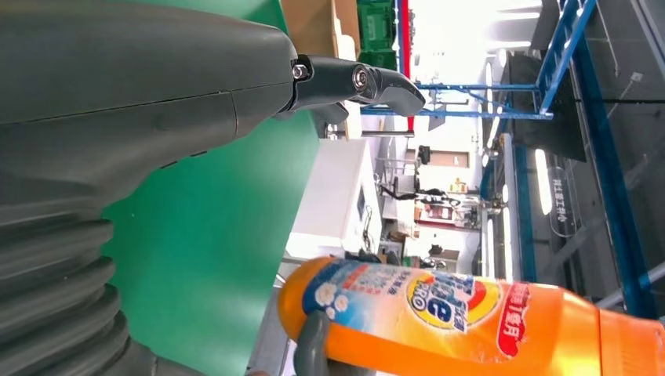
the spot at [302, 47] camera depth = 817 millimetres
